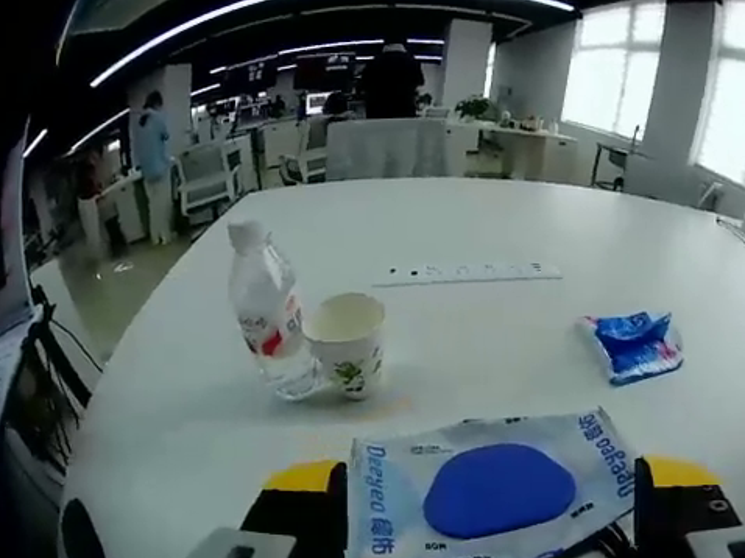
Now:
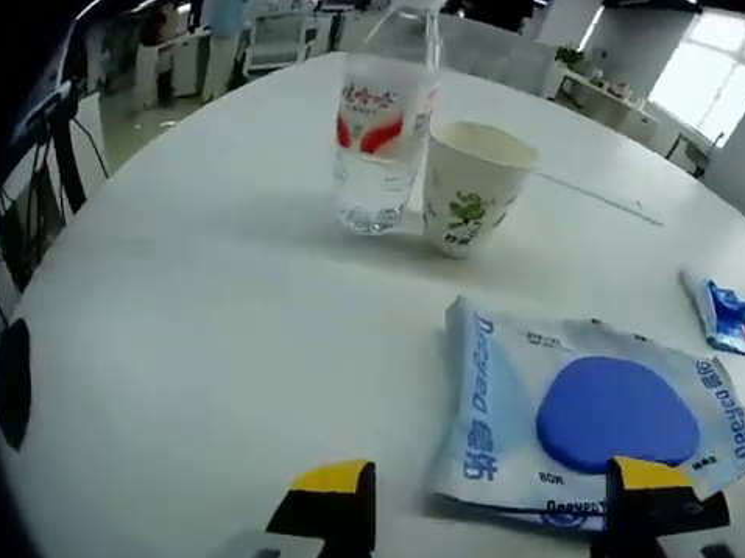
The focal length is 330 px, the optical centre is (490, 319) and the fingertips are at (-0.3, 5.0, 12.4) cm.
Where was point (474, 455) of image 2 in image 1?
[379, 539]
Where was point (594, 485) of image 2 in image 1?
[470, 546]
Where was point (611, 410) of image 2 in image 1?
[483, 489]
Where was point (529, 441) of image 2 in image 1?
[420, 524]
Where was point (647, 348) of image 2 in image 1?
[521, 426]
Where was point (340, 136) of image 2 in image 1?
[249, 345]
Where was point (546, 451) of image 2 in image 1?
[433, 528]
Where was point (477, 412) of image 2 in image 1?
[376, 513]
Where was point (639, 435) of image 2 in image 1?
[513, 502]
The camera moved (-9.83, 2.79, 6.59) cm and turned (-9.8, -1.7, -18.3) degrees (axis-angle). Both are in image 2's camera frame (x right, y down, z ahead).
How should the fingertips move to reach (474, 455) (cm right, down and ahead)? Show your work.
Same point in image 1: (379, 539)
Lens distortion: too large to triangulate
Depth by eye ≈ 12.6 cm
Right of the camera ≈ -0.7 cm
Down from the camera ≈ 5.6 cm
From the fingertips = (right, down, depth) − fingertips = (-0.7, 5.6, 12.6) − (-0.3, 5.0, 12.4) = (-0.4, 0.6, 0.2) cm
Between the fingers? yes
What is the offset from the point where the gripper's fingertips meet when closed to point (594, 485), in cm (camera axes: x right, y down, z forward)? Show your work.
Same point in image 1: (470, 546)
Lens distortion: too large to triangulate
Depth by eye ≈ 13.8 cm
Right of the camera ≈ 5.0 cm
Down from the camera ≈ 8.0 cm
From the fingertips = (right, down, depth) − fingertips = (5.0, 8.0, 13.8) − (-0.3, 5.0, 12.4) = (5.3, 3.0, 1.4) cm
Between the fingers? no
